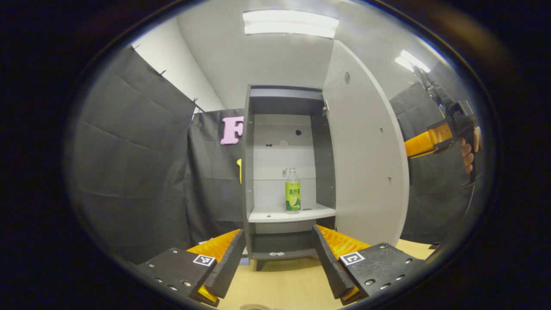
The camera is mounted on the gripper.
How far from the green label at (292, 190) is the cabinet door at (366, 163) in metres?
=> 0.313
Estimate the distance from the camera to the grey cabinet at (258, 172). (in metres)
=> 0.782
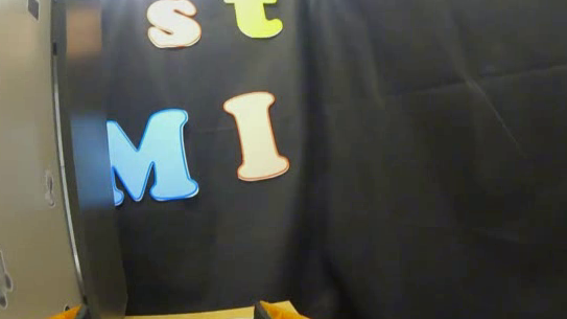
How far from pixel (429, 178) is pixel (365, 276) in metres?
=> 0.342
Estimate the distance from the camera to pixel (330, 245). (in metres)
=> 0.969
